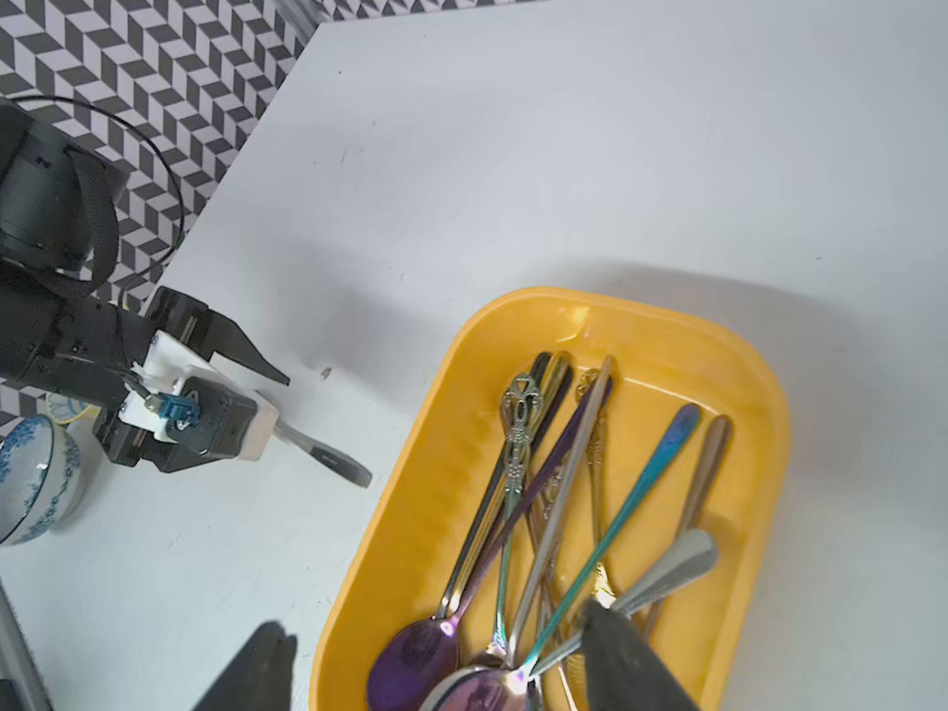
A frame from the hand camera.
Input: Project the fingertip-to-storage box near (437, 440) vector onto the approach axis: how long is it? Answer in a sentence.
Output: Depth-wise, along the approach, the storage box near (437, 440) lies in front of the fingers by 0.183 metres.
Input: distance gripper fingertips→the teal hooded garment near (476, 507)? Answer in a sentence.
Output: I don't see the teal hooded garment anywhere in the frame.
